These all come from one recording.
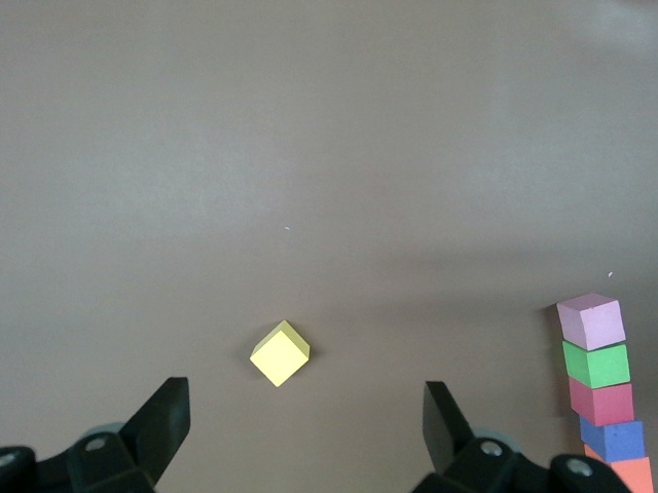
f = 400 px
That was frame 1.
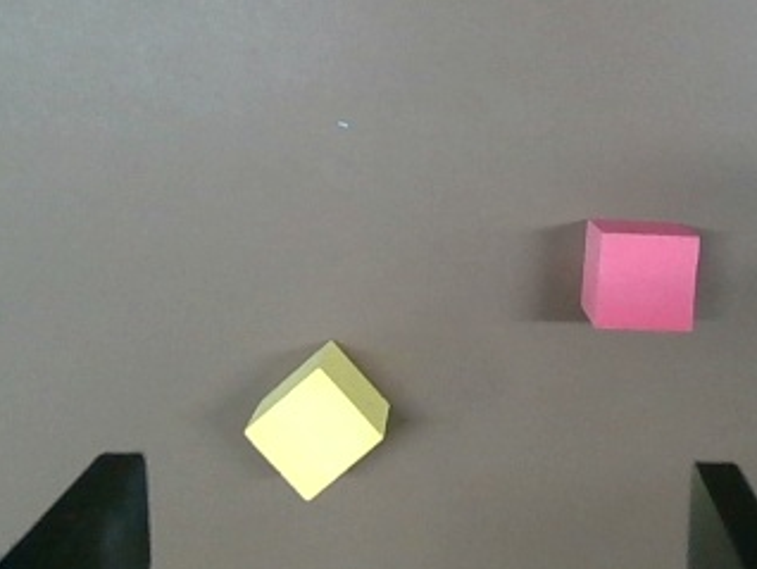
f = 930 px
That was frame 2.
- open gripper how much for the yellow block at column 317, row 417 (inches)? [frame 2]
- 3.2 inches
